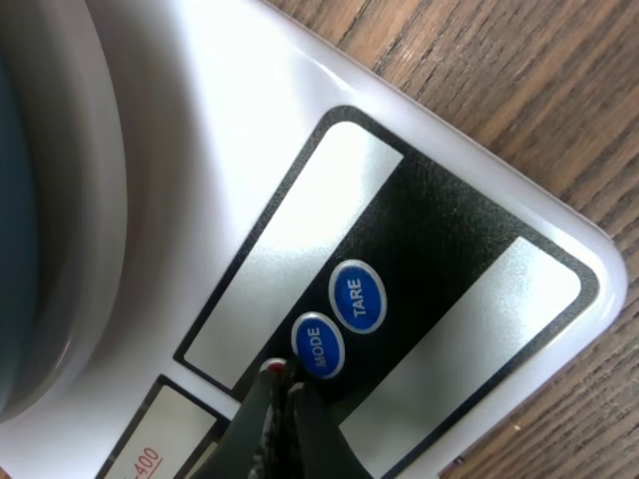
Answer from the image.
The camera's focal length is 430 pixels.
<question>What's the distance from my viewpoint to the white scale at pixel x=465, y=266?</question>
<answer>7.9 centimetres</answer>
<question>What's the distance from my viewpoint to the spot at x=59, y=373?</question>
<answer>8.8 centimetres</answer>
<question>What's the distance from my viewpoint to the spot at x=431, y=24?</question>
<answer>8.7 centimetres</answer>
